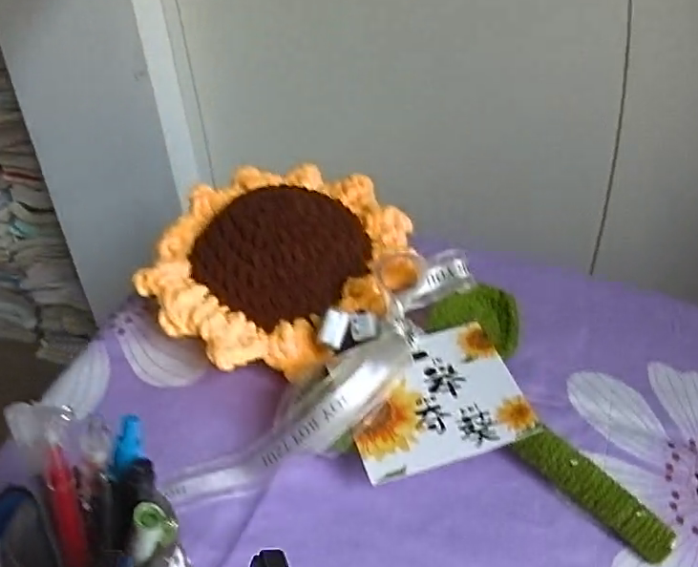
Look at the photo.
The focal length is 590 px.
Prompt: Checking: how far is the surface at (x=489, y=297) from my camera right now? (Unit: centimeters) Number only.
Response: 43.2

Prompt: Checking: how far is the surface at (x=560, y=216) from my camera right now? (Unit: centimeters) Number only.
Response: 69.9

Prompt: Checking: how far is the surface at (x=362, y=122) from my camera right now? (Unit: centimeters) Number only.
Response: 70.7

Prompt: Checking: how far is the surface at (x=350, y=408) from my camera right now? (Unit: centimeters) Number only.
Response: 31.8

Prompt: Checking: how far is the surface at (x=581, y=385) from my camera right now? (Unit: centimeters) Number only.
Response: 40.0

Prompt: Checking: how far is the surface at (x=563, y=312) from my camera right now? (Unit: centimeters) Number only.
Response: 46.3

